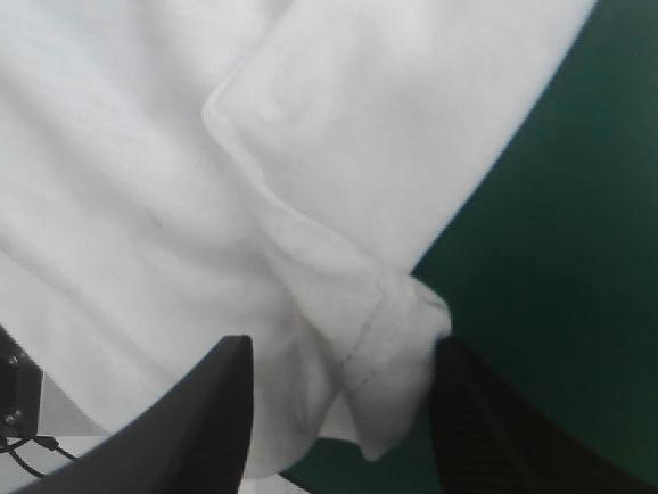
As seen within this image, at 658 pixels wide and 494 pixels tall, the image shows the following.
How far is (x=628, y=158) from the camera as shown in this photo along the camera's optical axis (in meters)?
0.10

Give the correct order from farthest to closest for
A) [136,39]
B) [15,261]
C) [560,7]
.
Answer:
[15,261] > [136,39] > [560,7]

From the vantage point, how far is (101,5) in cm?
12.8

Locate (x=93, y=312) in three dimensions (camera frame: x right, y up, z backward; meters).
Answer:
(-0.067, -0.019, -0.164)

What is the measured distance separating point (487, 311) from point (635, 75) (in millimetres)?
54

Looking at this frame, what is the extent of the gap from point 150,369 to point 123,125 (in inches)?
2.75

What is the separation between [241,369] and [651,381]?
0.08m

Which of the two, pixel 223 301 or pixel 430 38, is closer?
pixel 430 38

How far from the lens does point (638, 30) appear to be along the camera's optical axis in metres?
0.09

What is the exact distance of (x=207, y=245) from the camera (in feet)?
0.46

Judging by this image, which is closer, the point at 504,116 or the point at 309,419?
the point at 504,116

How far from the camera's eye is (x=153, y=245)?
14.7cm

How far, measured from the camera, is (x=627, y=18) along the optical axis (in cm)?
9.4

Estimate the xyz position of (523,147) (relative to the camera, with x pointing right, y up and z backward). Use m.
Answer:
(0.037, 0.019, -0.107)

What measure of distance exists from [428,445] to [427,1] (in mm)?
101

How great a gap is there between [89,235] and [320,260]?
8.1 centimetres

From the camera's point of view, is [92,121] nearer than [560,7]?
No

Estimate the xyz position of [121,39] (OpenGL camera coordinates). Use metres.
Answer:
(-0.048, 0.048, -0.129)

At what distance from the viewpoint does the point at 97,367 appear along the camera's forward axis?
17.3 centimetres

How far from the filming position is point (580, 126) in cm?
10.2

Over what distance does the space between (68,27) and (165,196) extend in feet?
0.15

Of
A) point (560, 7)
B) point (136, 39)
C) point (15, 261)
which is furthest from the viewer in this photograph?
point (15, 261)

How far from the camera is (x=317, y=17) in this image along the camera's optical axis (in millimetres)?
107
